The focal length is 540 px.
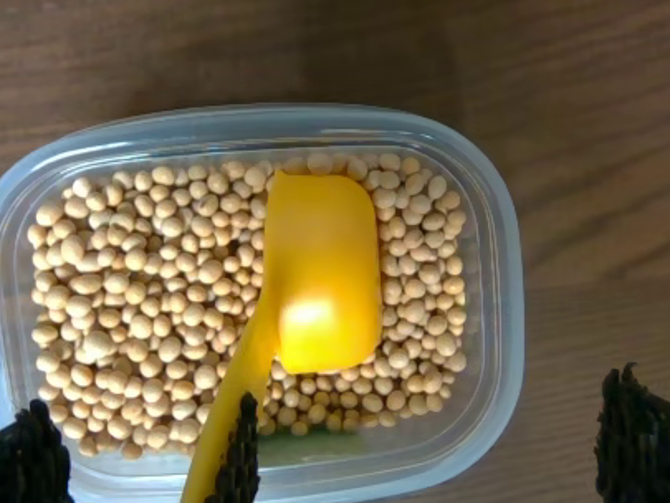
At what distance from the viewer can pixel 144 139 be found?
148mm

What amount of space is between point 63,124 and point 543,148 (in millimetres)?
196

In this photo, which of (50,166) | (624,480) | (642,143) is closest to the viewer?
(624,480)

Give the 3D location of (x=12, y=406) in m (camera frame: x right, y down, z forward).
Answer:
(-0.093, 0.045, 0.151)

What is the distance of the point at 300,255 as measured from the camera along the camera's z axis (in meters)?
0.151

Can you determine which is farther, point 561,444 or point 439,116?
point 561,444

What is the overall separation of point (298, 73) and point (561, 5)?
112 mm

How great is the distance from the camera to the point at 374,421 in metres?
0.179

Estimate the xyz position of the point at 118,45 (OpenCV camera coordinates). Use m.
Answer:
(-0.086, -0.082, 0.209)

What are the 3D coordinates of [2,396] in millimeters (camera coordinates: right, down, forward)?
(-95, 41, 149)

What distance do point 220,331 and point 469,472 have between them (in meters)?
0.141

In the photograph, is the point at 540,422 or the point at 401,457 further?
the point at 540,422

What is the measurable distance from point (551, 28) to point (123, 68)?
0.574ft

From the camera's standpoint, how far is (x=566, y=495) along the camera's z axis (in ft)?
0.807

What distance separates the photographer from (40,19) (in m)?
0.205

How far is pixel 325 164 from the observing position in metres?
0.161

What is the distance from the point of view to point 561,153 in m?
0.229

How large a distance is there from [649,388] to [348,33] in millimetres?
204

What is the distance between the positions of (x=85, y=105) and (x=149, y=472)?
14.1 centimetres

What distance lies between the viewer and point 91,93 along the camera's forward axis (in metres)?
0.210

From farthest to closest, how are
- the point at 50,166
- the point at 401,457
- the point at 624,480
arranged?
the point at 401,457
the point at 50,166
the point at 624,480

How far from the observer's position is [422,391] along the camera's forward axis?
7.03 inches

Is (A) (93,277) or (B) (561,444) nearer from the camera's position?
(A) (93,277)
